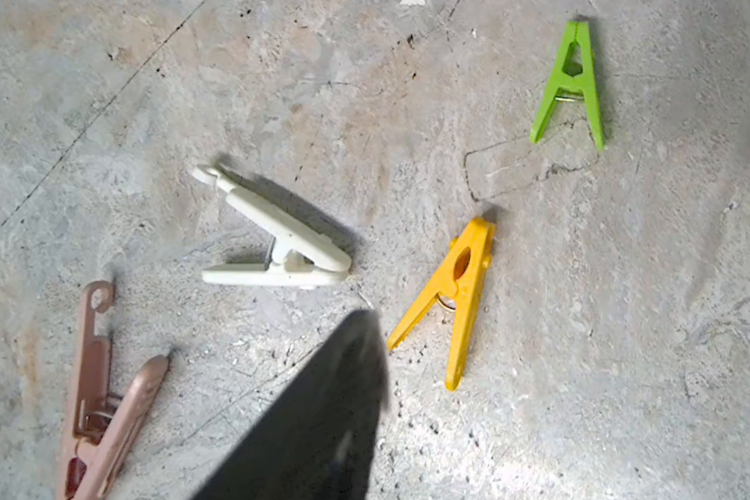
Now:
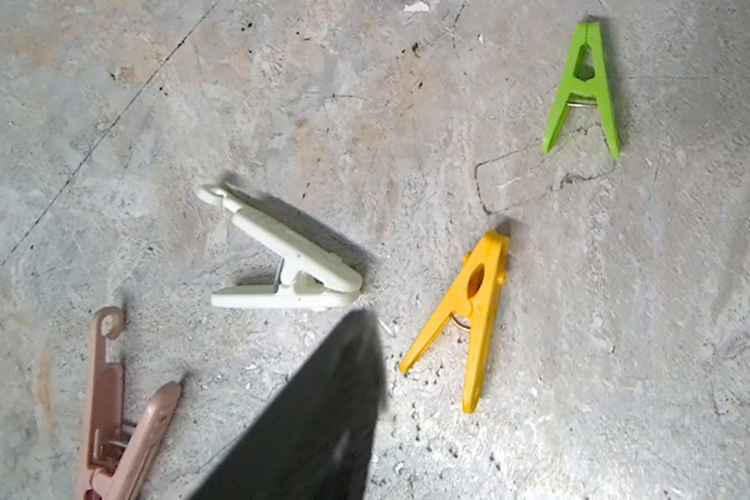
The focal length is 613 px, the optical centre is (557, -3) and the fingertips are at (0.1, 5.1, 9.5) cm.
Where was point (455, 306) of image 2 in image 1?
[441, 288]
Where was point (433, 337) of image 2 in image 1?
[418, 317]
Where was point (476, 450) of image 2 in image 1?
[456, 427]
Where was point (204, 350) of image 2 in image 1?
[192, 326]
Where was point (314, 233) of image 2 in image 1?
[306, 214]
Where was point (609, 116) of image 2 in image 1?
[594, 111]
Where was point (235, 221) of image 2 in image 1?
[227, 200]
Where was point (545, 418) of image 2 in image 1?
[524, 397]
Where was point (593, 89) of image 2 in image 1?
[581, 85]
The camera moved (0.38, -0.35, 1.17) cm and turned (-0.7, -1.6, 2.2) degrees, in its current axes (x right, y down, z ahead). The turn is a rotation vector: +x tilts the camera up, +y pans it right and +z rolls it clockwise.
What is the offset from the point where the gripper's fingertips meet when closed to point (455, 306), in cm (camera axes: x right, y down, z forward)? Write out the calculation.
Match in image 1: (441, 288)
Lens distortion: small
Corrected for the turn = (441, 288) rotated by (0.7, 1.6, -2.2) degrees = (470, 281)
Disparity in y = 281 - 306 = -25 px
Pixels from centre = 281 - (-3) = 284 px
Depth = (focal length × move down - pixels from centre × move ahead) / disparity = (613 × (-0.35) - 284 × 1.17) / (-25) = (-214.55 - 332.28) / (-25) = -546.83 / (-25) = 21.9 cm
Right of the camera ≈ -3.7 cm
Down from the camera ≈ 10.3 cm
From the fingertips = (right, down, depth) - fingertips = (-3.7, 10.3, 21.9) - (0.1, 5.1, 9.5) = (-3.8, 5.2, 12.4) cm
Between the fingers? no
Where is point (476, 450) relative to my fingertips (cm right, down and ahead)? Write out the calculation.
Match in image 1: (456, 427)
Lens distortion: small
Corrected for the turn = (456, 427) rotated by (0.7, 1.6, -2.2) degrees = (490, 417)
Disparity in y = 417 - 450 = -33 px
Pixels from centre = 417 - (-3) = 420 px
Depth = (focal length × move down - pixels from centre × move ahead) / disparity = (613 × (-0.35) - 420 × 1.17) / (-33) = (-214.55 - 491.4) / (-33) = -705.95 / (-33) = 21.4 cm
Right of the camera ≈ -2.8 cm
Down from the camera ≈ 14.8 cm
From the fingertips = (right, down, depth) - fingertips = (-2.8, 14.8, 21.4) - (0.1, 5.1, 9.5) = (-2.9, 9.7, 11.9) cm
Between the fingers? no
